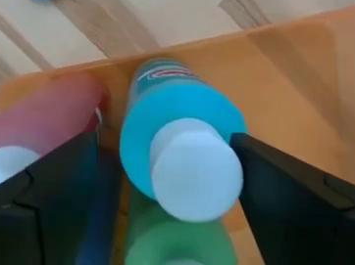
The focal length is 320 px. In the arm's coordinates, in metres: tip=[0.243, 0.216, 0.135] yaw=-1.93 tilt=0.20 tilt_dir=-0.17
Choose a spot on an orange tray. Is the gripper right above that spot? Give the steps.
Orange tray: at (331, 69)
Where the gripper would land: (166, 145)
Offset right in the image ≈ 0.140 m
Offset up in the image ≈ 0.012 m
Image right, in the arm's axes = (cos(yaw), sin(yaw)) = (cos(-1.93), sin(-1.93)) = (-0.352, -0.936)
Image up, in the arm's axes = (-sin(yaw), cos(yaw)) = (0.936, -0.352)
Move = offset right × image right + offset up × image up = 0.140 × (-0.352, -0.936) + 0.012 × (0.936, -0.352) = (-0.038, -0.135) m
Goal = tip + move = (0.243, 0.216) + (-0.038, -0.135) = (0.205, 0.081) m
Length of the move = √((-0.038)² + (-0.135)²) = 0.140 m
Lined up (within 0.02 m)? 0.140 ≥ 0.02, so no
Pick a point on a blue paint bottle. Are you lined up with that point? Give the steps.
Blue paint bottle: at (179, 143)
Where the gripper would land: (166, 145)
Offset right in the image ≈ 0.003 m
Offset up in the image ≈ 0.007 m
Image right, in the arm's axes = (cos(yaw), sin(yaw)) = (cos(-1.93), sin(-1.93)) = (-0.352, -0.936)
Image up, in the arm's axes = (-sin(yaw), cos(yaw)) = (0.936, -0.352)
Move = offset right × image right + offset up × image up = 0.003 × (-0.352, -0.936) + 0.007 × (0.936, -0.352) = (0.005, -0.005) m
Goal = tip + move = (0.243, 0.216) + (0.005, -0.005) = (0.248, 0.211) m
Length of the move = √(0.005² + (-0.005)²) = 0.007 m
Lined up (within 0.02 m)? 0.007 < 0.02, so yes
